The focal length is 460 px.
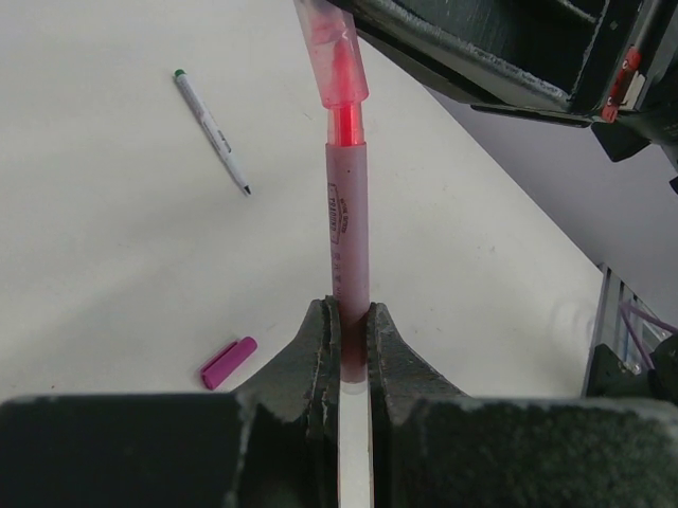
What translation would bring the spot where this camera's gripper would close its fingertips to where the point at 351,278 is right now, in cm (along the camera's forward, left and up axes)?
(-2.3, 0.3, 1.3)

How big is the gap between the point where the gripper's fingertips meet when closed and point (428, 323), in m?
0.274

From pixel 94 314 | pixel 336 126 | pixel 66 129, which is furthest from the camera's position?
pixel 66 129

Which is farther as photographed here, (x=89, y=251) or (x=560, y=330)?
(x=560, y=330)

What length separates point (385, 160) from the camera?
523 mm

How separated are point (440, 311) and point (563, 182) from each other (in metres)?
0.392

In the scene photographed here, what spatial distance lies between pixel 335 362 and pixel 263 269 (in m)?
0.242

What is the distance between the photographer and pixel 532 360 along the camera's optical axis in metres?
0.460

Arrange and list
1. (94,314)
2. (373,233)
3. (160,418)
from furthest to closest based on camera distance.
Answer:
1. (373,233)
2. (94,314)
3. (160,418)

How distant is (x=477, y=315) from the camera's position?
0.452 meters

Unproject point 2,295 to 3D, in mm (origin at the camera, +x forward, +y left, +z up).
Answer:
(247, 176, -22)

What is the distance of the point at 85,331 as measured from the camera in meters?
0.258

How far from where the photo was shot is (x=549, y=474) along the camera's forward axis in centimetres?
3.0

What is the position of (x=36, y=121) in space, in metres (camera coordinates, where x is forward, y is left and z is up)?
(0.315, 0.202, 0.089)

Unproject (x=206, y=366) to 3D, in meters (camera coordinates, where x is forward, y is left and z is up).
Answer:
(0.280, 0.080, -0.068)

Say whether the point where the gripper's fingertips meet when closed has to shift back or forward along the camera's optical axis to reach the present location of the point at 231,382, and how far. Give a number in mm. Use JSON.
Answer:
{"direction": "forward", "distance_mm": 135}

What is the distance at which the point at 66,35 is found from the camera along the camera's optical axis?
14.63 inches

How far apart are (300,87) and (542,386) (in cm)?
40.7

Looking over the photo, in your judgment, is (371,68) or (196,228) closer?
(196,228)

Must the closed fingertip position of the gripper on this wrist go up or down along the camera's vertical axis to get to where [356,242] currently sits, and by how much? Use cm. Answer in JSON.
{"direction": "up", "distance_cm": 2.3}

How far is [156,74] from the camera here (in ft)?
1.318

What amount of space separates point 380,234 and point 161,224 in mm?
204

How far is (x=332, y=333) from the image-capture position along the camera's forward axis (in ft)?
0.389

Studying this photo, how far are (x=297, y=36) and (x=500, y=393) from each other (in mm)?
474

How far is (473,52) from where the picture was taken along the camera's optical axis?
12.0 cm

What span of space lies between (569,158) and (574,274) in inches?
6.98

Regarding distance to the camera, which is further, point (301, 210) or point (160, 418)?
point (301, 210)
